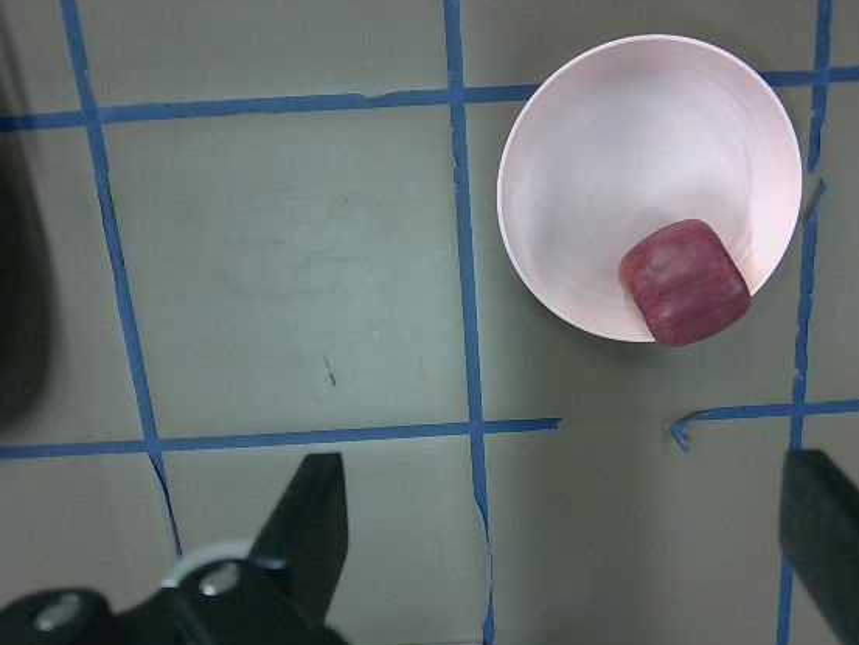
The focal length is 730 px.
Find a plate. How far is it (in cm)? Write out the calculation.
Location: (654, 131)
Opposite edges: (506, 246), (788, 118)
Size in the image = √((788 − 506)² + (246 − 118)²) = 310 px
Real size ≈ 19.4 cm
Depth = focal length × real size ÷ size in the image = 730 × 19.4 ÷ 310 = 45.7 cm
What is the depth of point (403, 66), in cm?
46.7
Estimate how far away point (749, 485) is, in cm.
55.5
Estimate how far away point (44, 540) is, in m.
0.551
